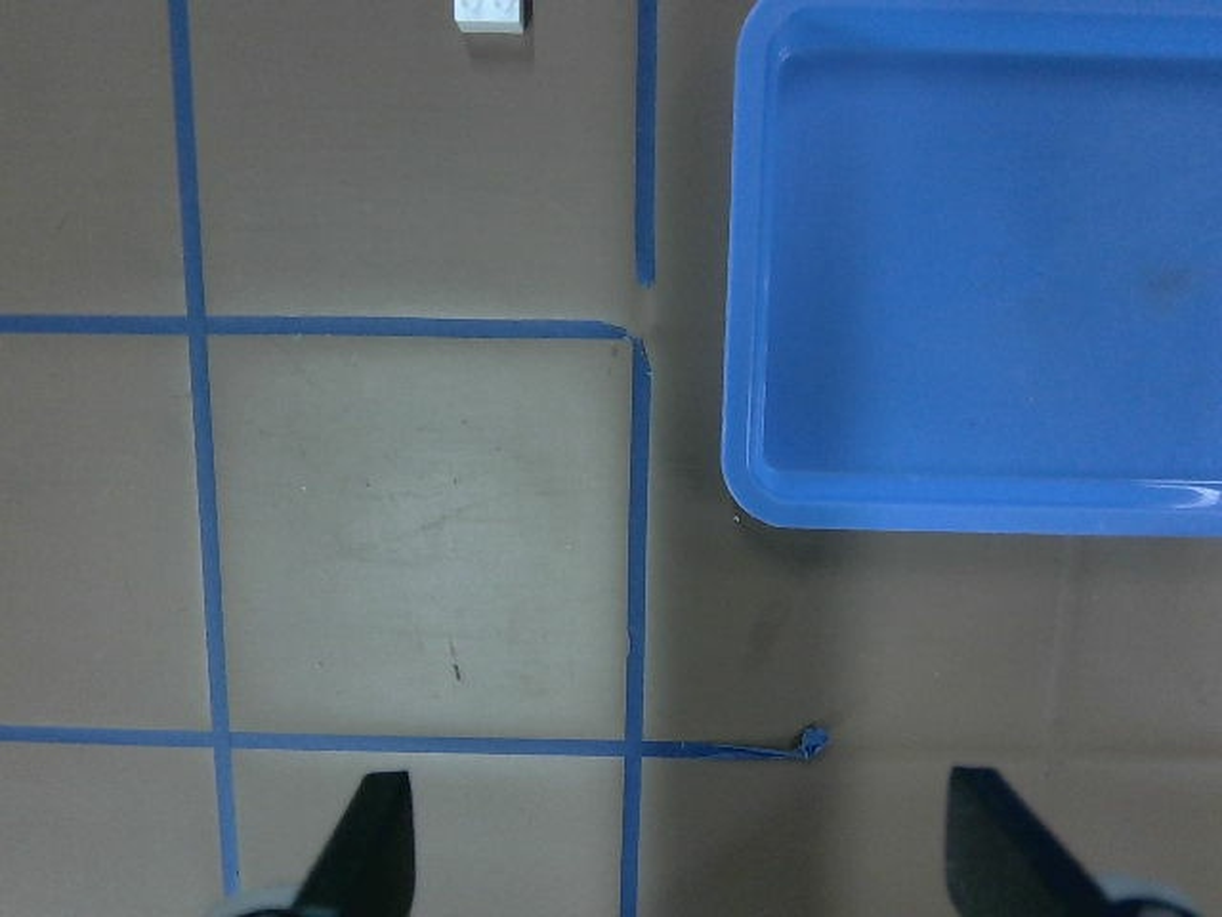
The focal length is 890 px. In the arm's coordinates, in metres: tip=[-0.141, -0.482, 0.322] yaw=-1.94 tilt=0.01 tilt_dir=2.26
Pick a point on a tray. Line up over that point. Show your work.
Tray: pixel (993, 268)
Spot straight below the gripper: (647, 489)
Gap right in the picture: about 0.185 m
Gap up in the picture: about 0.115 m
Picture right, in the arm's axes = (cos(yaw), sin(yaw)) = (cos(-1.94), sin(-1.94)) = (-0.361, -0.933)
Picture up, in the arm's axes = (-sin(yaw), cos(yaw)) = (0.933, -0.361)
Move = gap right * picture right + gap up * picture up = 0.185 * (-0.361, -0.933) + 0.115 * (0.933, -0.361) = (0.041, -0.214) m
Goal = tip + move = (-0.141, -0.482) + (0.041, -0.214) = (-0.100, -0.696) m
Length of the move = sqrt(0.041^2 + (-0.214)^2) = 0.218 m
Lined up before moving (within 0.02 m)? 0.218 >= 0.02, so no
